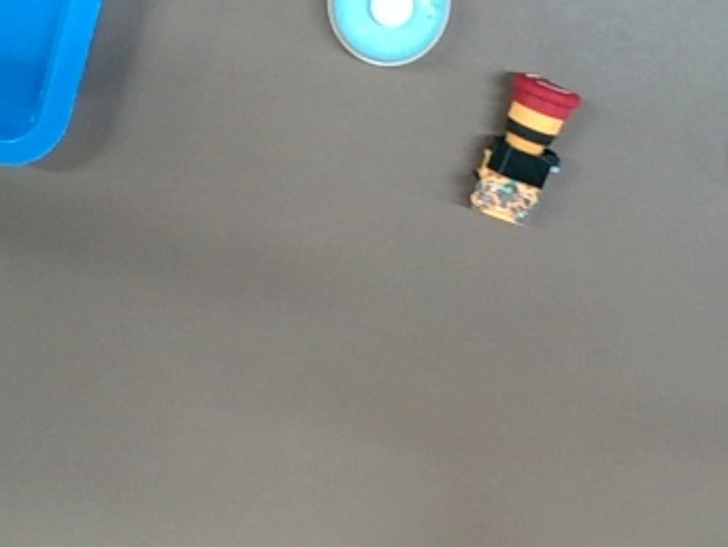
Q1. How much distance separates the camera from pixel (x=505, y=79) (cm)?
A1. 46.4

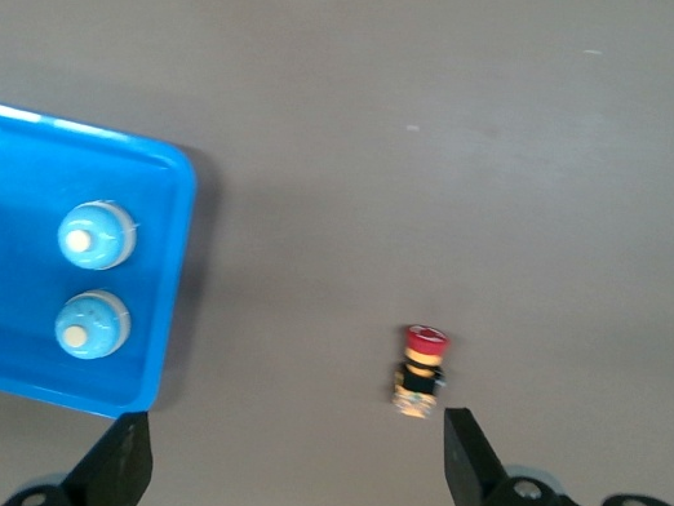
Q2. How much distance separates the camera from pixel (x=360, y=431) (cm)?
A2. 49.3

